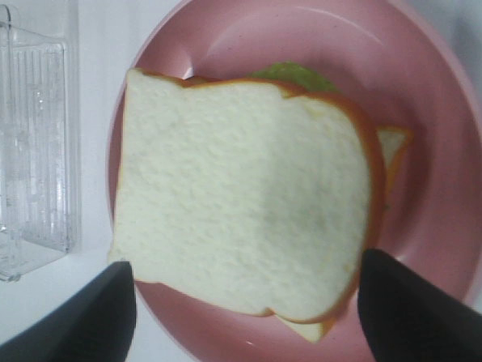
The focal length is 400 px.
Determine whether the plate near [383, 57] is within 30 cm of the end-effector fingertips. yes
